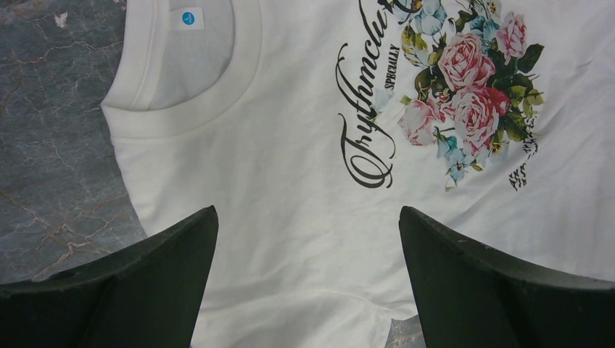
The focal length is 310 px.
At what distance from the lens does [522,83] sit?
36.8cm

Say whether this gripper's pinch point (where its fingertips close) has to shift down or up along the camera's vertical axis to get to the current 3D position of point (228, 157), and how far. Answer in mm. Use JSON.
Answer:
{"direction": "up", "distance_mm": 33}

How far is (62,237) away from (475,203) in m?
0.405

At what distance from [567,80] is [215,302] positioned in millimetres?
488

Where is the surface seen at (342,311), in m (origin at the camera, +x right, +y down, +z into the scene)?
(0.032, 0.143, 0.329)

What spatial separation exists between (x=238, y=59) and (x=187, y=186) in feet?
0.368

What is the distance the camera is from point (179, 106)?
0.244m

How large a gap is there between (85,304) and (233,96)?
21.8cm

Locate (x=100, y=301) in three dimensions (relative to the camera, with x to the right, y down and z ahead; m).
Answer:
(-0.045, 0.027, 0.066)

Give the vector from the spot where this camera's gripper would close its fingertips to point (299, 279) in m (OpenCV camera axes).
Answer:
(-0.011, 0.083, 0.156)

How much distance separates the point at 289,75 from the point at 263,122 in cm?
4.7

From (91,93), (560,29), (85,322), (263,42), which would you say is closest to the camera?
(85,322)

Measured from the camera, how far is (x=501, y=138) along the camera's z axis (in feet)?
1.214

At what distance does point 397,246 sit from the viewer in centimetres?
34.0

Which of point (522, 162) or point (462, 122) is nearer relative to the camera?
point (462, 122)

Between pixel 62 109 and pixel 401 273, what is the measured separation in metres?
0.343

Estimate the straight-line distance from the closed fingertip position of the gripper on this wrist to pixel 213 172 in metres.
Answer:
0.140

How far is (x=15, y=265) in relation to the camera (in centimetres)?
22.6

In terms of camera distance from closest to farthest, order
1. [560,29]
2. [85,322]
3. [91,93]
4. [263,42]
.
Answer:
[85,322] < [91,93] < [263,42] < [560,29]

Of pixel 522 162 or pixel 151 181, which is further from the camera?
pixel 522 162

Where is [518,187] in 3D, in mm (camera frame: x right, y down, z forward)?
(260, 16, 391)

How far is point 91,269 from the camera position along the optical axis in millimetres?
79

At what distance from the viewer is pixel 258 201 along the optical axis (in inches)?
11.00

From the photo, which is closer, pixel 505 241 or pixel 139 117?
pixel 139 117

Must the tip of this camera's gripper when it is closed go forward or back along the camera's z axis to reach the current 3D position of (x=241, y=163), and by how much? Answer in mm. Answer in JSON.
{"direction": "forward", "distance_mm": 120}

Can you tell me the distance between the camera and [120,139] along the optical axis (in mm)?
232

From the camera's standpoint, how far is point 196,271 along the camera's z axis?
120 mm
